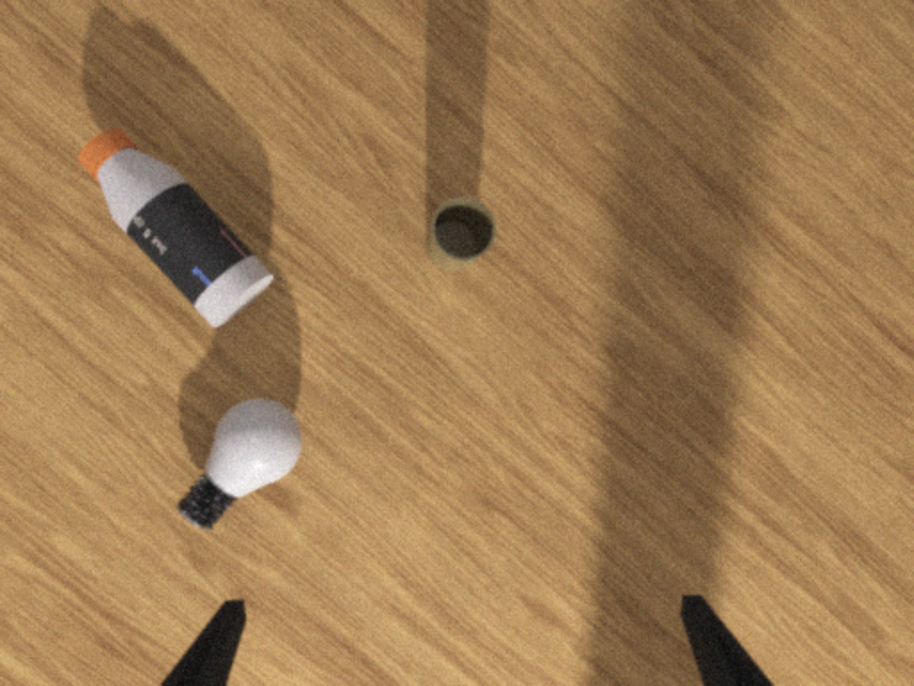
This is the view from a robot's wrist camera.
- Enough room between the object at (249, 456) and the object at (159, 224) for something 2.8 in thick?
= nope
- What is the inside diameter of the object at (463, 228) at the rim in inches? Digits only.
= 1.3
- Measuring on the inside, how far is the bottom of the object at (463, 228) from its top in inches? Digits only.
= 2.2
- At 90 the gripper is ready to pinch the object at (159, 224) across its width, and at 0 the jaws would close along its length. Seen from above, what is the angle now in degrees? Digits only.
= 48
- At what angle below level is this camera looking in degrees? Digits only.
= 83
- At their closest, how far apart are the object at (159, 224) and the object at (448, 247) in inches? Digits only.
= 3.6
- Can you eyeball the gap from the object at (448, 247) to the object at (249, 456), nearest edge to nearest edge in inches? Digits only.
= 4.8
